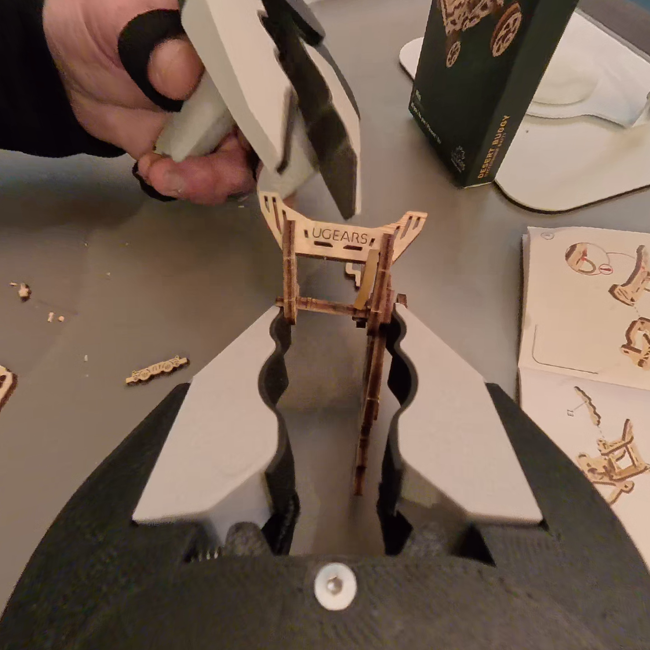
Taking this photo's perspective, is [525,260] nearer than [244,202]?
Yes

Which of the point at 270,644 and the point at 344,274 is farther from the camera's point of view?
the point at 344,274

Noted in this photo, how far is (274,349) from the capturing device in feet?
0.344

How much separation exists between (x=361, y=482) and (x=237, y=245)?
164 millimetres

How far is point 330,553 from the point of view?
5.58 inches

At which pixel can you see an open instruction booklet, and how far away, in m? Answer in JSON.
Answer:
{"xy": [648, 399], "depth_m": 0.153}

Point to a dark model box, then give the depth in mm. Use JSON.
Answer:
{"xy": [489, 48], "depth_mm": 184}

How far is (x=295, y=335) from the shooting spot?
0.196 m

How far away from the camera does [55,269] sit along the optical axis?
239 millimetres

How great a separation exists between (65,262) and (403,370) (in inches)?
9.59

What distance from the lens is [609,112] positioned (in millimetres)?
246

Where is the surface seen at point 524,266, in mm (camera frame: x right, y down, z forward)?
(112, -32, 195)

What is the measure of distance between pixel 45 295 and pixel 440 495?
0.261 m

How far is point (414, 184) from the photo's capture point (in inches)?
9.61

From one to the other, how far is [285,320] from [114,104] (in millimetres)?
168

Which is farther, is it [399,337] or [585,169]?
[585,169]

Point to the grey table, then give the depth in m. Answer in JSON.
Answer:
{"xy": [101, 239], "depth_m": 0.249}

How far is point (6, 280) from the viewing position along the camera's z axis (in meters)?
0.239

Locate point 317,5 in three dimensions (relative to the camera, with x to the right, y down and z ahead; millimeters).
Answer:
(-6, -333, 389)

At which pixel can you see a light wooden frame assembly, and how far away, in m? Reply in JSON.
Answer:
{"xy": [343, 281], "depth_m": 0.211}

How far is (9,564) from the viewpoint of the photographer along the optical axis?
0.505 feet
